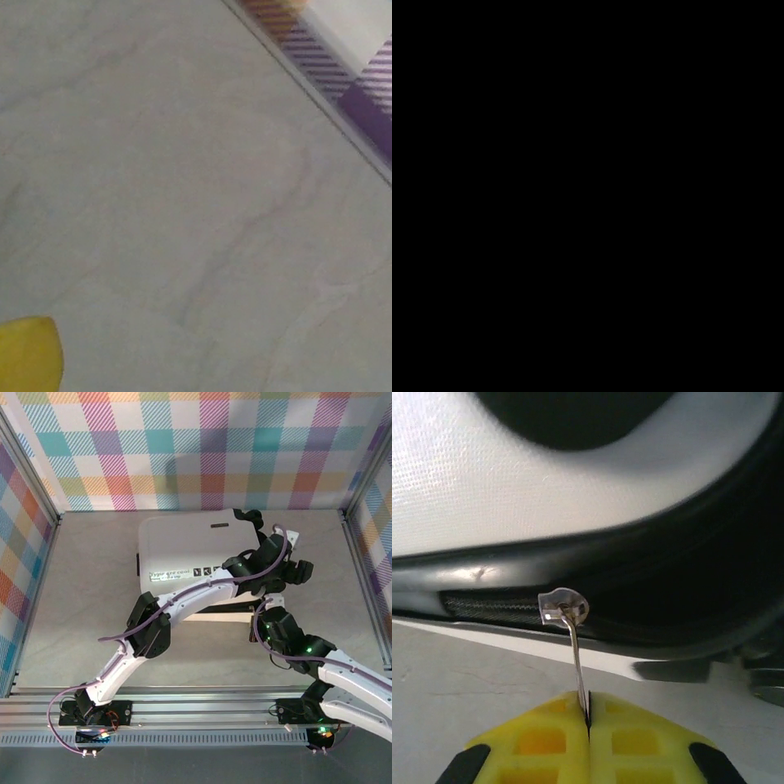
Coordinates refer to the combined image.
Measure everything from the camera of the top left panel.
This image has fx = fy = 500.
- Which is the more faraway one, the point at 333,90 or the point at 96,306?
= point at 333,90
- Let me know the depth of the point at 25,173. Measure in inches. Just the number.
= 12.6
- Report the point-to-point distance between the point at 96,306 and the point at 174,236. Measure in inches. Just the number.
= 2.5
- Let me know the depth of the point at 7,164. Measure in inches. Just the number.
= 12.6
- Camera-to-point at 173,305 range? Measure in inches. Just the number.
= 12.0
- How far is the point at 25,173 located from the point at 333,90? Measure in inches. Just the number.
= 12.4
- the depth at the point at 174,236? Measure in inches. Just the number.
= 12.9
